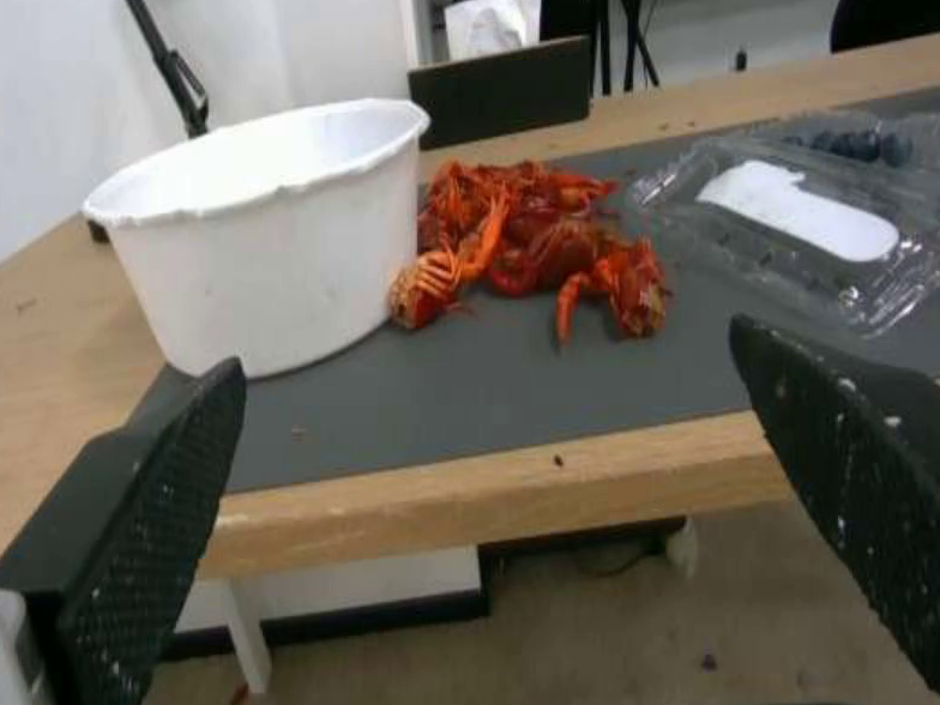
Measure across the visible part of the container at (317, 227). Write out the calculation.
Actual size: about 18.0 cm
Opposite edges: (135, 291), (417, 193)
Size in pixels = sqrt((417 - 135)^2 + (291 - 193)^2) = 299 px
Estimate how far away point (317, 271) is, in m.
0.340
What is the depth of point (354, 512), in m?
0.264
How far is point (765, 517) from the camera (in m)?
1.270
